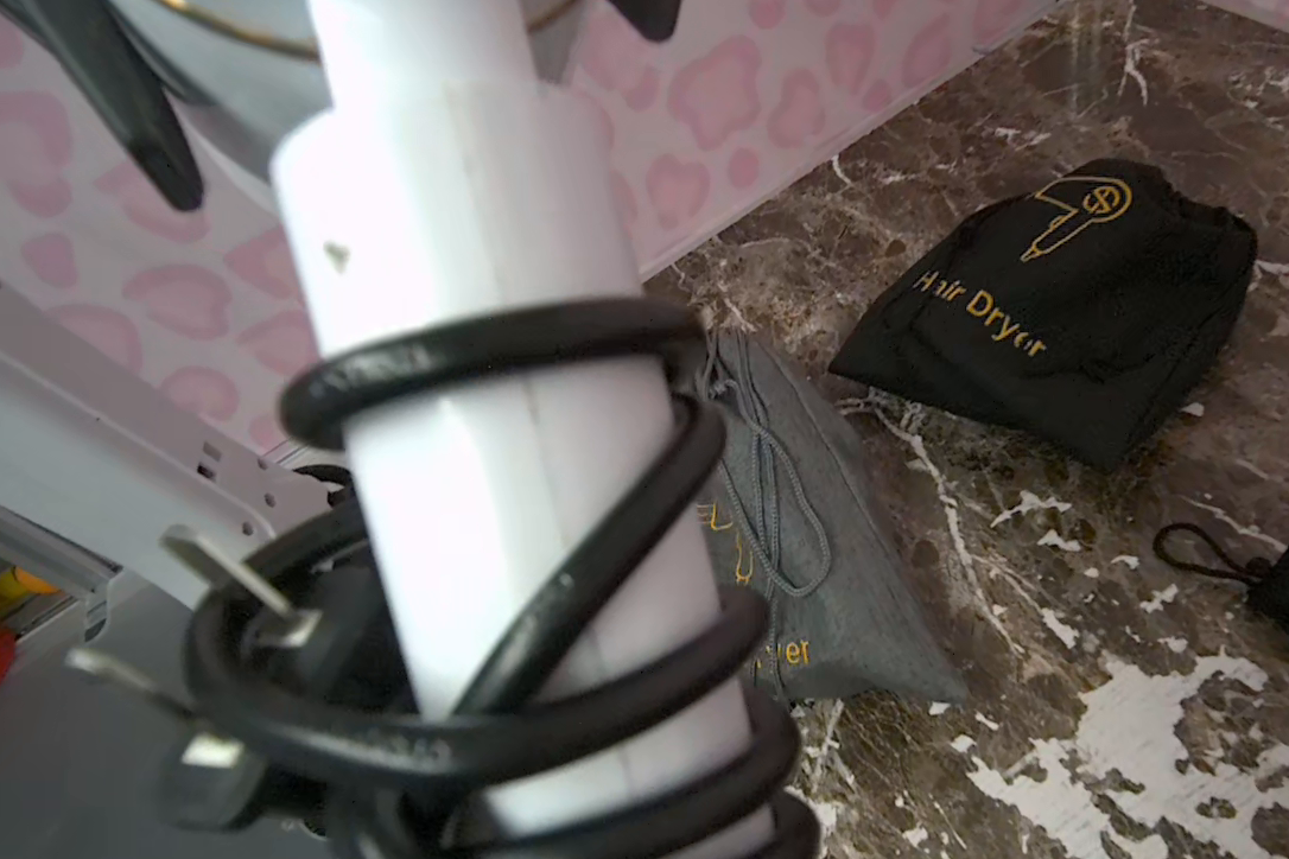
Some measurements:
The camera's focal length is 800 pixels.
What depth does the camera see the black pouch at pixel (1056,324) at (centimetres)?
Around 44.3 centimetres.
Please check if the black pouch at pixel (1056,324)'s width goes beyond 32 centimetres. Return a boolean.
False
